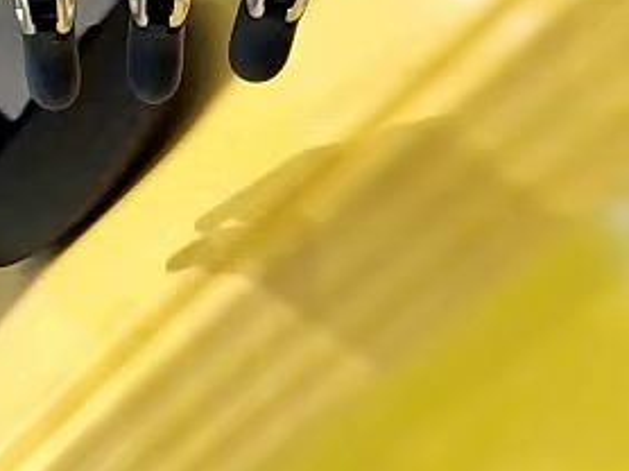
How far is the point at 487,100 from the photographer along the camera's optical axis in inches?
5.91

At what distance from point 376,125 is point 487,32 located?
0.083 ft

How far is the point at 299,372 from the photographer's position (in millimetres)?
167

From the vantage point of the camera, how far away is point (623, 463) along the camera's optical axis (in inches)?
16.18

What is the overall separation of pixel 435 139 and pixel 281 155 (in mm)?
40

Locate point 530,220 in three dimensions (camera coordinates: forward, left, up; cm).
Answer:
(16.2, -4.2, 0.3)

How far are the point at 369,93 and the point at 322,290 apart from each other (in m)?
0.04

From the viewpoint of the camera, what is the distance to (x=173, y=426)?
0.540ft

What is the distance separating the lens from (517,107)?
152mm

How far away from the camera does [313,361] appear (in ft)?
0.55

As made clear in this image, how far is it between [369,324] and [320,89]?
2.38 inches

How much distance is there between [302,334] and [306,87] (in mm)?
68

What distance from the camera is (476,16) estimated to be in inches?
5.88

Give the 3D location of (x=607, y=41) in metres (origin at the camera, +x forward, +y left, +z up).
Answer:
(0.150, -0.052, 0.036)

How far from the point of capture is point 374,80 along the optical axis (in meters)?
0.17

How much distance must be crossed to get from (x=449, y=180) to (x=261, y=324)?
0.05 meters

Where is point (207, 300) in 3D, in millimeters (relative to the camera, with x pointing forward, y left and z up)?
(160, 24, -15)

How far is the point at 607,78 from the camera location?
153mm
